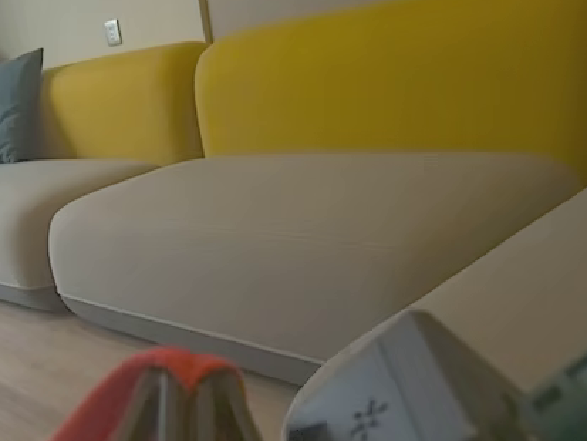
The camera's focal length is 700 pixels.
Query: Looking at this photo, is the surface at column 202, row 191 or the yellow-backed sofa at column 299, row 137 farther from where the picture was taken?
Result: The yellow-backed sofa at column 299, row 137 is deeper.
Query: What's the camera's distance to the surface at column 286, row 138? [feet]
Result: Maybe 6.2 feet.
Query: What is the depth value of the surface at column 545, row 51? [feet]
Result: About 4.7 feet from the camera.
Query: the surface at column 303, row 51 further than 12 feet from cam
Result: No.
